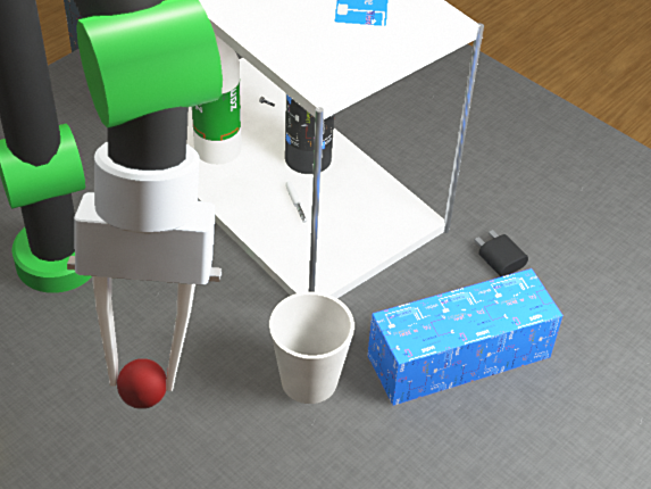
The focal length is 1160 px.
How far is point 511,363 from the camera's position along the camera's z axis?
4.158ft

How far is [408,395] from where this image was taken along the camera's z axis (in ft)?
4.051

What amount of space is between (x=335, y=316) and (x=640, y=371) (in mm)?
349

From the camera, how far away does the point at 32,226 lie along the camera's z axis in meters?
1.273

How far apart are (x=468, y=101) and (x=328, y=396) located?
0.352 metres

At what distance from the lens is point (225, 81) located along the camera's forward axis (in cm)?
136.1

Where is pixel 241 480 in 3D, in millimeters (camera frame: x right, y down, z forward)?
(-85, 238, 1172)

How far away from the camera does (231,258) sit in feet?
4.498

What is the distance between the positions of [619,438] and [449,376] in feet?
0.619

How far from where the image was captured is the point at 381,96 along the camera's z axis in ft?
5.183

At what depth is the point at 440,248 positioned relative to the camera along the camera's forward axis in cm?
139.5

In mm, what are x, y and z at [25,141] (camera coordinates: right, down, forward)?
(-305, -105, 1179)

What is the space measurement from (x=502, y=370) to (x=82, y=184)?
0.497 metres

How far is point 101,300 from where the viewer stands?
876 mm

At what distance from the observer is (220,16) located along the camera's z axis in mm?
1181

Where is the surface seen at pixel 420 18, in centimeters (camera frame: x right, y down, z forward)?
(9.8, -23.2, 119.1)

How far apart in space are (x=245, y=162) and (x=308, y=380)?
371 millimetres
